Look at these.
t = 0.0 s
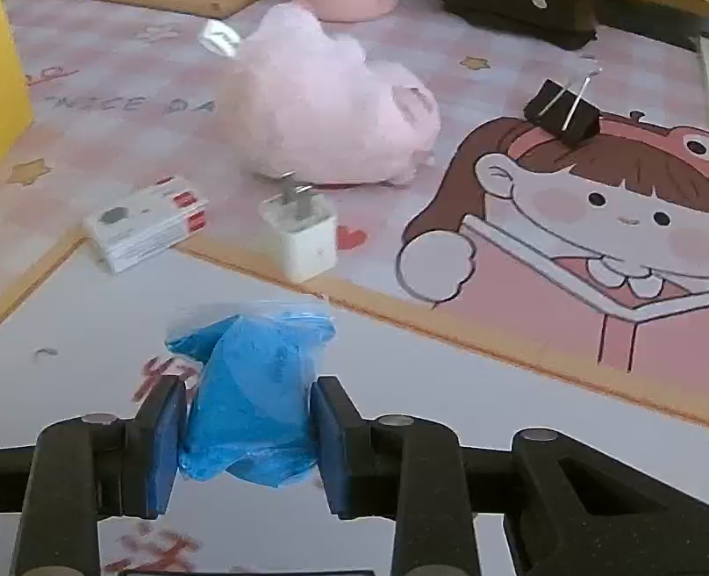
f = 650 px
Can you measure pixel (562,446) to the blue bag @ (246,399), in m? 0.066 metres
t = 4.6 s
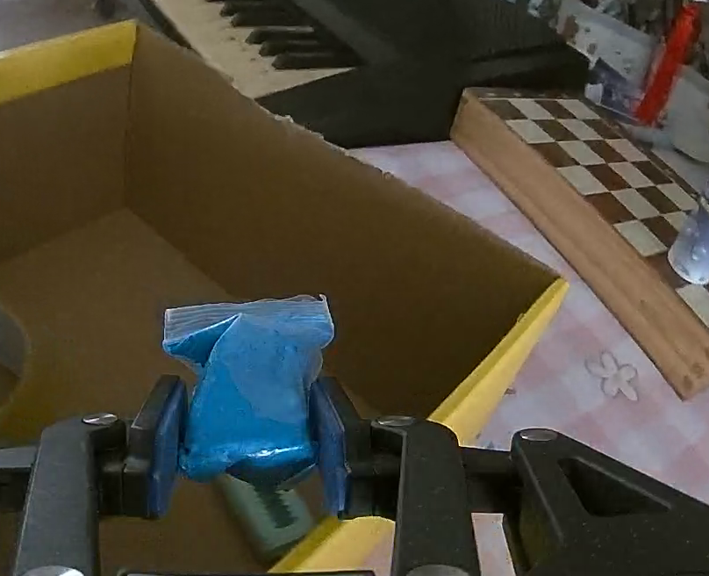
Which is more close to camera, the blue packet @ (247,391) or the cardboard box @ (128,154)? the blue packet
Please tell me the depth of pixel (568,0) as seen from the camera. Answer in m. 0.681 metres
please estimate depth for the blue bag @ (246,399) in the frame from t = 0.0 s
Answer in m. 0.130 metres
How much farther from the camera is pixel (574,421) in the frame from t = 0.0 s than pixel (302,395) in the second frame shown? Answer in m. 0.098 metres
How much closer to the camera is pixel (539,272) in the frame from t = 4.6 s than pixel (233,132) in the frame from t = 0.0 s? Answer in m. 0.085 metres
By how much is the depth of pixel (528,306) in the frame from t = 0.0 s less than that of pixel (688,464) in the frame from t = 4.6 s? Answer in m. 0.056 metres
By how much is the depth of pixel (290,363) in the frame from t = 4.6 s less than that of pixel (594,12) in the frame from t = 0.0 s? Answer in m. 0.286 metres
